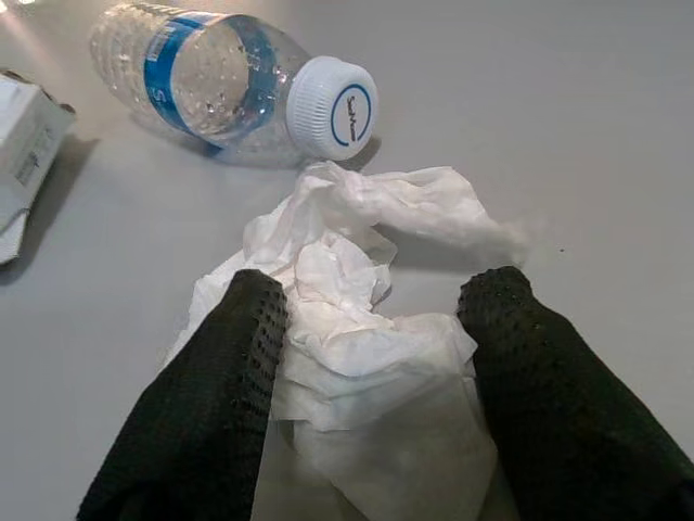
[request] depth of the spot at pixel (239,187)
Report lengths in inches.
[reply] 7.2
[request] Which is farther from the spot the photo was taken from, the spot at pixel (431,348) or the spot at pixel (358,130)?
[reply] spot at pixel (358,130)
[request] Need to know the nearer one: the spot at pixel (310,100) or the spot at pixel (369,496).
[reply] spot at pixel (369,496)
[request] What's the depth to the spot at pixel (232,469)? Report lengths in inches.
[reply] 2.5
